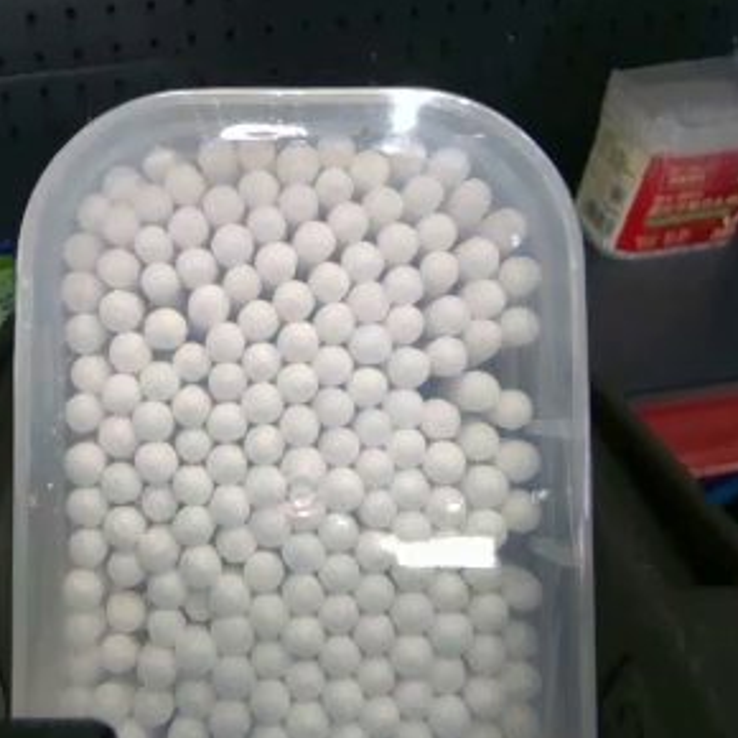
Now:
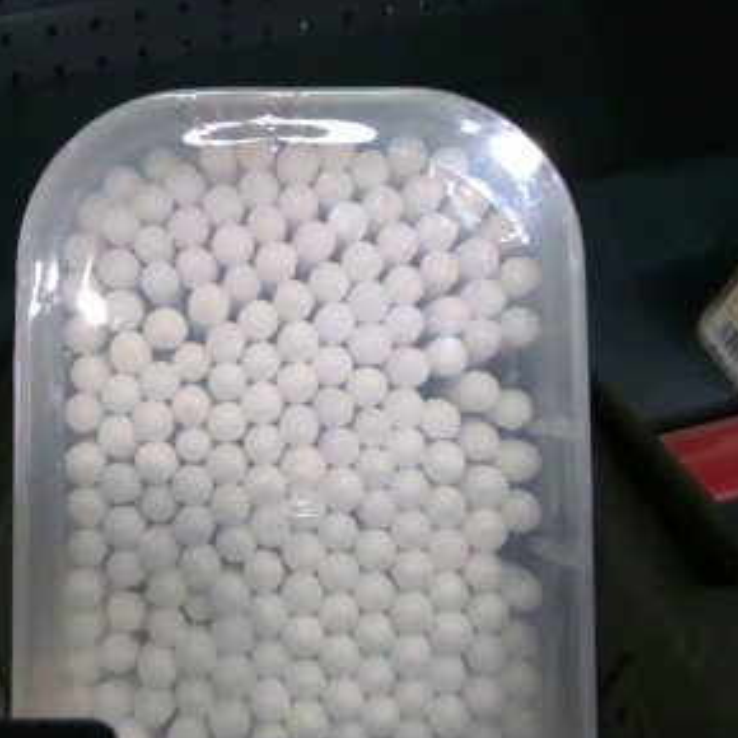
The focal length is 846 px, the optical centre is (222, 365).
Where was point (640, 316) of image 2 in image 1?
[656, 311]
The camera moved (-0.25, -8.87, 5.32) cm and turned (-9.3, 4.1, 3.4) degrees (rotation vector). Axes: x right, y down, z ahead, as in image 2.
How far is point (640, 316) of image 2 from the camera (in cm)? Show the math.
Same point in image 1: (656, 311)
Lens distortion: small
With the camera's turn undone = (656, 311) rotated by (9.3, -4.1, -3.4) degrees = (584, 151)
Shift in y = 151 - 316 = -165 px
Pixels from centre = 151 - 365 = -214 px
Depth = (focal length * move down - pixels from centre * move ahead) / shift = (846 * (-8.87) - (-214) * 5.32) / (-165) = (-7504.02 - (-1138.48)) / (-165) = -6365.54 / (-165) = 38.6 cm
